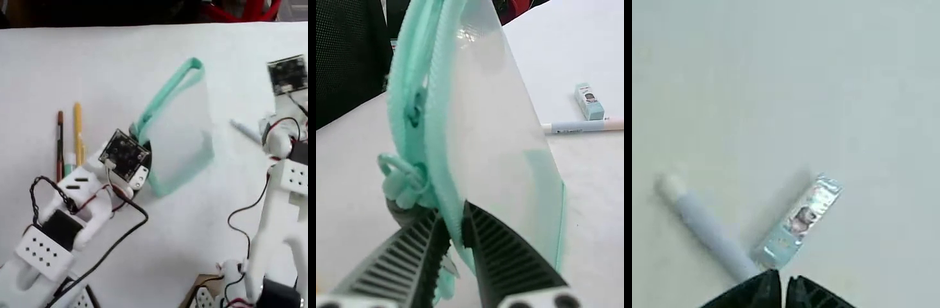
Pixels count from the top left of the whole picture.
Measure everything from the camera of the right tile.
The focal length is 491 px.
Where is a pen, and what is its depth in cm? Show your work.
Location: (704, 231)
Edge pixels: (694, 237), (715, 218)
Apparent size = √((715 - 694)² + (237 - 218)²) = 28 px
True size ≈ 1.5 cm
Depth = focal length · true size / apparent size = 491 · 1.5 / 28 = 26.3 cm
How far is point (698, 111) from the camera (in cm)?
28.0
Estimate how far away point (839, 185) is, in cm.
29.7
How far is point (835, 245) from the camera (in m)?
0.286
